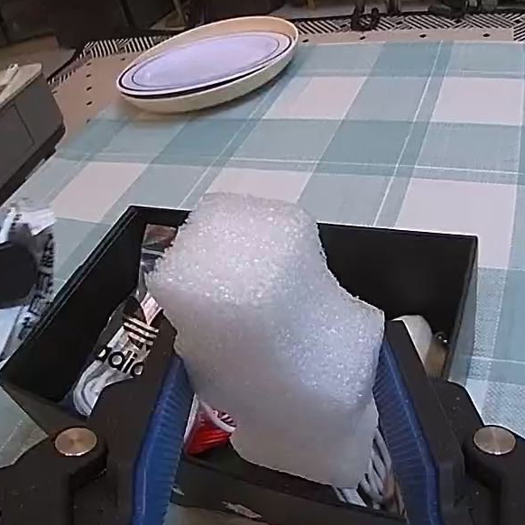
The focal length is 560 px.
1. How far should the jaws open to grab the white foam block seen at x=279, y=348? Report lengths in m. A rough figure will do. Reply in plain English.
The white foam block seen at x=279, y=348 is roughly 0.04 m across.
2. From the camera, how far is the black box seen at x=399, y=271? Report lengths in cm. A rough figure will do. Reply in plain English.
The black box seen at x=399, y=271 sits 23 cm from the camera.
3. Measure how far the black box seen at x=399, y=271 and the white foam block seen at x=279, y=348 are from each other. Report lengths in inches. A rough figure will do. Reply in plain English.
The segment joining the black box seen at x=399, y=271 and the white foam block seen at x=279, y=348 has a length of 6 in.
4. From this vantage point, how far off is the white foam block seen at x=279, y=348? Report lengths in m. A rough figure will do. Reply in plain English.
The white foam block seen at x=279, y=348 has a depth from the camera of 0.10 m.
